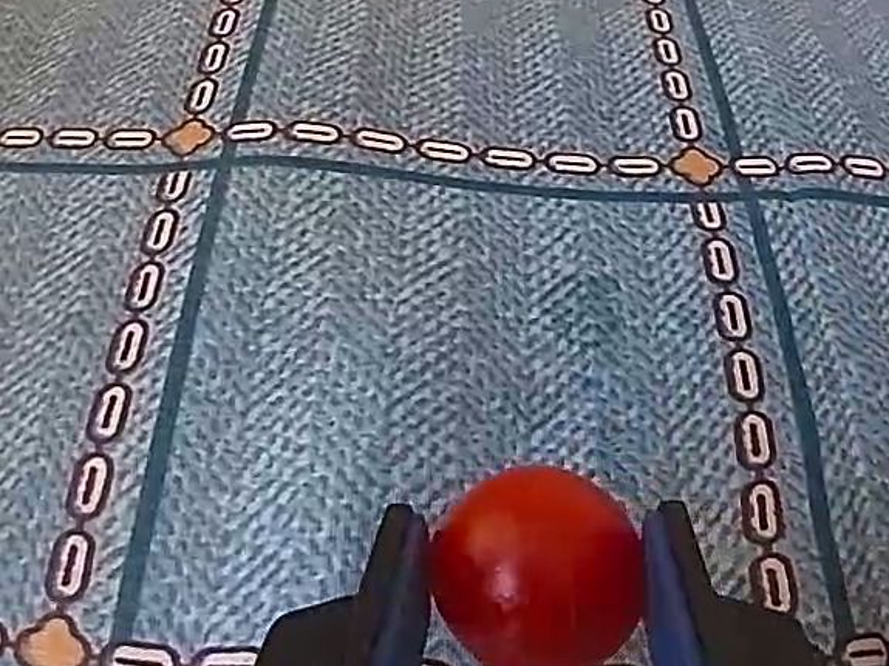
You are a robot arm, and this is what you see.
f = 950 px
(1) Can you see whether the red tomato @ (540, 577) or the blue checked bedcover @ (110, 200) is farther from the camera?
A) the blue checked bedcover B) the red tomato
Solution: A
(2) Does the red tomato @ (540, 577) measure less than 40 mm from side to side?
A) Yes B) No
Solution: A
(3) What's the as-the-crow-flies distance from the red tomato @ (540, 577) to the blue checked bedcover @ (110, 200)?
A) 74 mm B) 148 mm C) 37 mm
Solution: B
